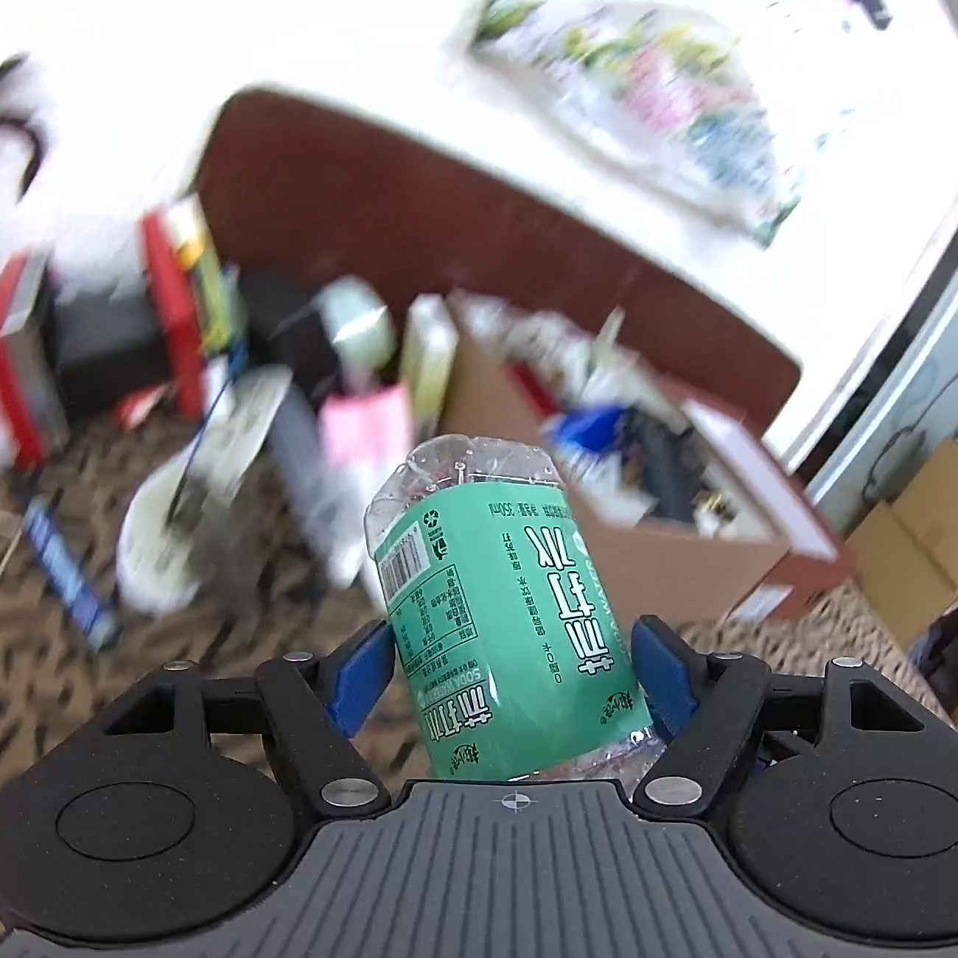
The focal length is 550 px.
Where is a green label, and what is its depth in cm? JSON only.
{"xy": [511, 653], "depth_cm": 11.9}
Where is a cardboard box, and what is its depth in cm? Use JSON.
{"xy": [925, 547], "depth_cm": 116.4}
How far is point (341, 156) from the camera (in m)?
0.392
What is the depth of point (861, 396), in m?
0.994
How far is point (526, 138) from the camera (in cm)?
45.5
